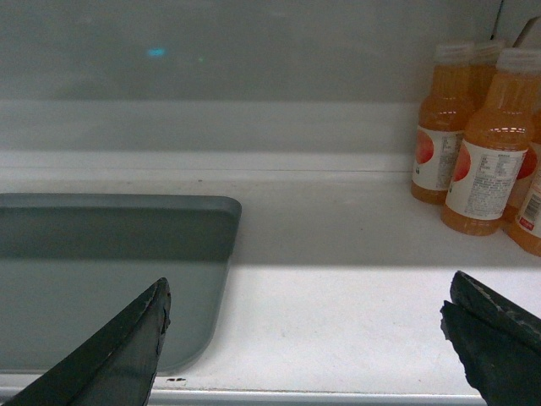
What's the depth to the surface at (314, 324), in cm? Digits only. 28.3
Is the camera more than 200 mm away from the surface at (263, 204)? yes
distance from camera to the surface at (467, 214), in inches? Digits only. 15.4
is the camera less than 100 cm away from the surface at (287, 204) yes
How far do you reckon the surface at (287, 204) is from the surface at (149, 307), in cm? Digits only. 39.0
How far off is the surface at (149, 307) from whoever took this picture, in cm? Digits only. 8.4
